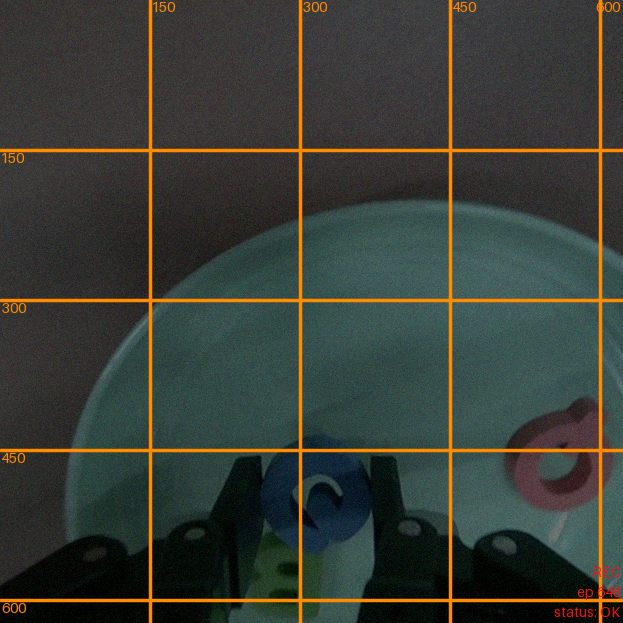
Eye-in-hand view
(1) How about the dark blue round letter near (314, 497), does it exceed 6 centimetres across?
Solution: Nope.
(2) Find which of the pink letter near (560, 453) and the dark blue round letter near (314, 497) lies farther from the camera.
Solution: The pink letter.
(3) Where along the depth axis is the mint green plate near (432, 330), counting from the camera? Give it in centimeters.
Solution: ~16.6 centimetres.
